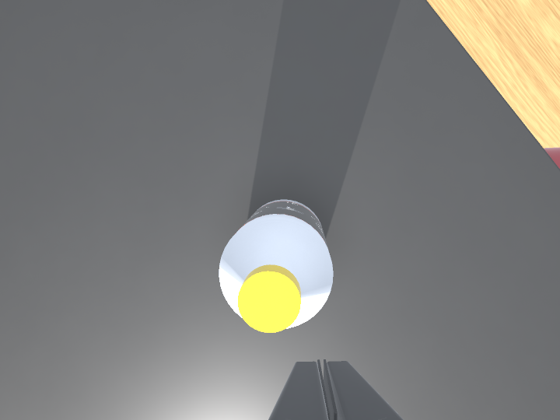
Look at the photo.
Operator: What's the spatial distance between the surface at (453,319) and the bottle at pixel (276,257)? Use centimetres.
Robot: Around 21.9 cm.
Operator: Find the depth of the bottle at pixel (276,257). Use centimetres.
Robot: Around 22.8 cm.
Operator: Find the real distance, not the image one, between the surface at (376,20) and the surface at (83,70). Use centimetres.
Robot: Around 24.4 cm.
Operator: Give me the range from the camera to the surface at (340,13). Use centimetres.
Robot: Around 35.0 cm.
Operator: How far is it from the surface at (288,78) over to the surface at (23,35)? Use centimetres.
Robot: Around 22.4 cm.
